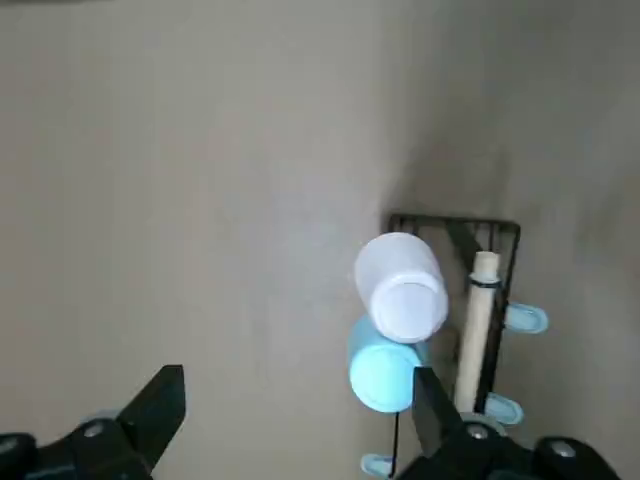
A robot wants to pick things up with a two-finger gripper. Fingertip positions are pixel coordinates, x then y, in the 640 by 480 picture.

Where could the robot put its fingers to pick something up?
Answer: [[474, 311], [553, 296]]

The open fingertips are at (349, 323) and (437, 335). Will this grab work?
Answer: Yes

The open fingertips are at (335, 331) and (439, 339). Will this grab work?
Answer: Yes

